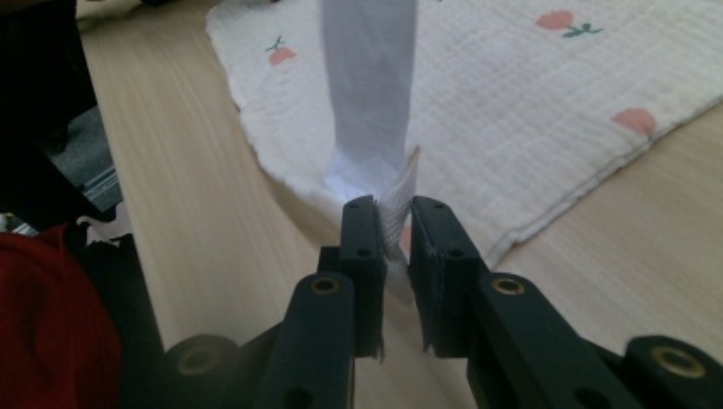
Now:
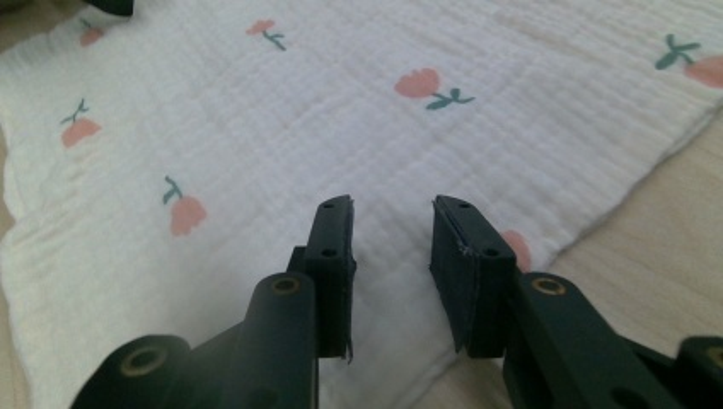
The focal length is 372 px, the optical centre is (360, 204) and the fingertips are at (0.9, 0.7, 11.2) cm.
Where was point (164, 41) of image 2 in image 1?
out of view
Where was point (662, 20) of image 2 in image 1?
out of view
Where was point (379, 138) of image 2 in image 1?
[524, 57]
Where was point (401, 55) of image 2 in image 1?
[540, 2]
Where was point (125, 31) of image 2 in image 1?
out of view
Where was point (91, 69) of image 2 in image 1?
[281, 16]
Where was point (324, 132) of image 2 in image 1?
[480, 52]
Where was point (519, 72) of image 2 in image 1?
[642, 10]
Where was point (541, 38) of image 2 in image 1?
out of view
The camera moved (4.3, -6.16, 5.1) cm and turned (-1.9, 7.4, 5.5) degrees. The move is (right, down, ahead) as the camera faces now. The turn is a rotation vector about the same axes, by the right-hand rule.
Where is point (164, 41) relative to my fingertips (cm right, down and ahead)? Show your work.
Match in image 1: out of view, so can't triangulate
Depth: about 19.7 cm
Right of the camera = (x - centre x) * depth / focal length = (164 - 360) * 19.7 / 372 = -10.4 cm
Down from the camera = (y - centre y) * depth / focal length = (41 - 204) * 19.7 / 372 = -8.6 cm
From the fingertips = (right, down, depth) - fingertips = (-10.4, -8.6, 19.7) - (0.9, 0.7, 11.2) = (-11.3, -9.3, 8.5) cm
Between the fingers? no
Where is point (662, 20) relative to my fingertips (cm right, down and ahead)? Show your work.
Match in image 1: out of view, so can't triangulate
Depth: about 14.0 cm
Right of the camera: about 11.5 cm
Down from the camera: about -7.0 cm
From the fingertips = (right, down, depth) - fingertips = (11.5, -7.0, 14.0) - (0.9, 0.7, 11.2) = (10.6, -7.7, 2.8) cm
Between the fingers? no
